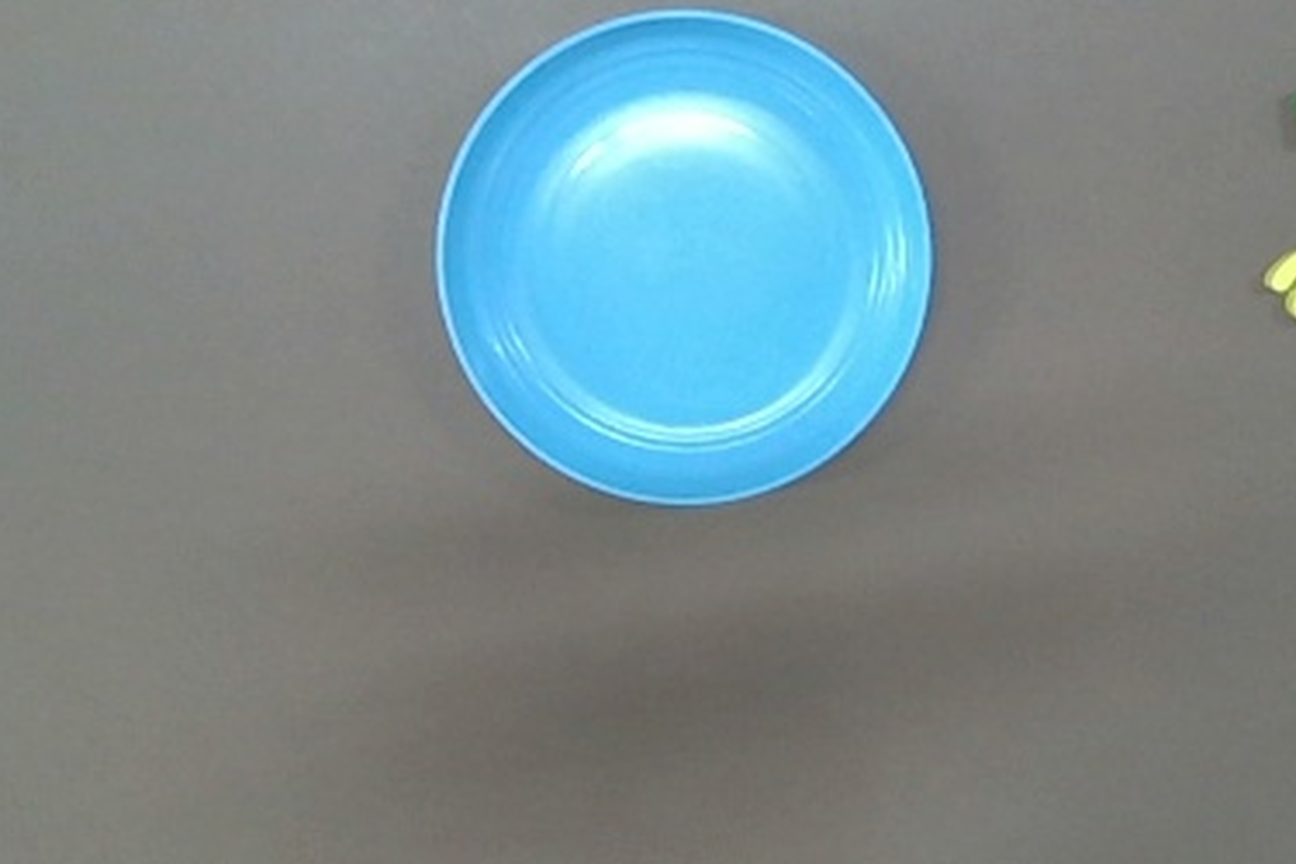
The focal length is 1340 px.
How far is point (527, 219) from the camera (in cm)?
54.7
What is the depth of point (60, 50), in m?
0.54
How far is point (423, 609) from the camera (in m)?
0.58
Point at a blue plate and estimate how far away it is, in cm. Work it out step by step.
Pixel: (682, 209)
Edge pixels: (440, 257), (931, 257)
Size in the image = 931 - 440 = 491 px
Real size ≈ 19.6 cm
Depth = focal length * real size / size in the image = 1340 * 19.6 / 491 = 53.5 cm
